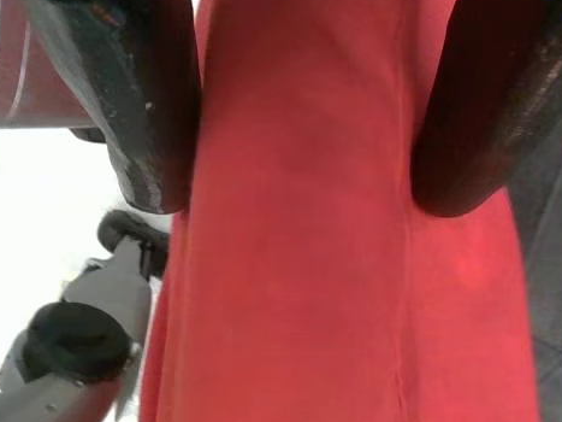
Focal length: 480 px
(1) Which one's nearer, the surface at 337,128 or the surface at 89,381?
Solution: The surface at 337,128
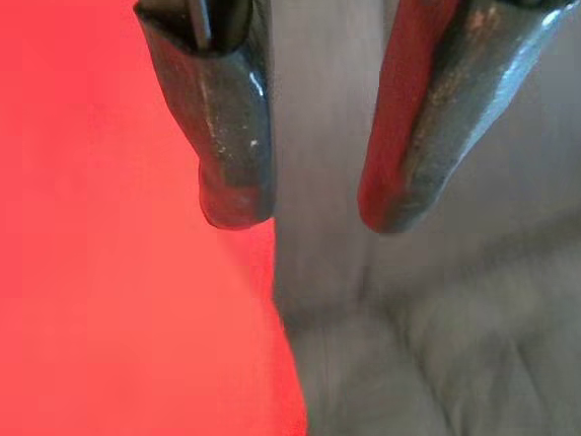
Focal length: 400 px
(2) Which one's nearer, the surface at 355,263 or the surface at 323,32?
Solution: The surface at 323,32
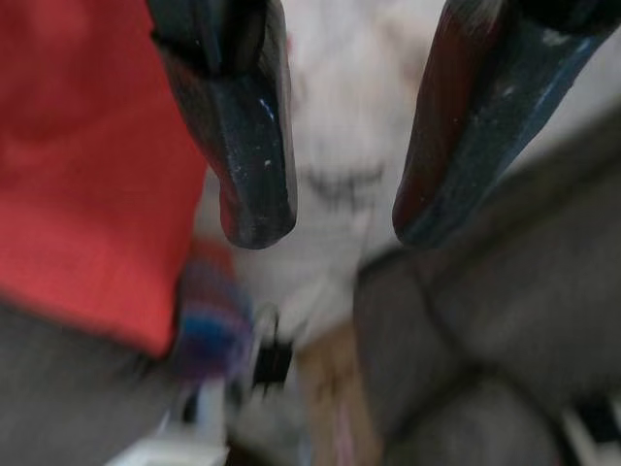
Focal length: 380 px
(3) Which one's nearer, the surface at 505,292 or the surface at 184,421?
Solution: The surface at 505,292
